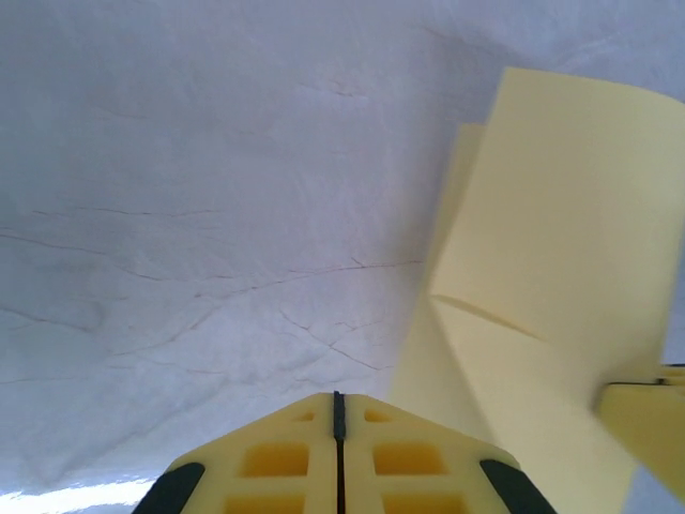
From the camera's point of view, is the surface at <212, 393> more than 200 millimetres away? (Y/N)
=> N.
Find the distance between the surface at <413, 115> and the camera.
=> ~214 millimetres.
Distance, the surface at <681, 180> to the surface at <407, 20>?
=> ~142 millimetres.
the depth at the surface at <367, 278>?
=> ~201 millimetres.
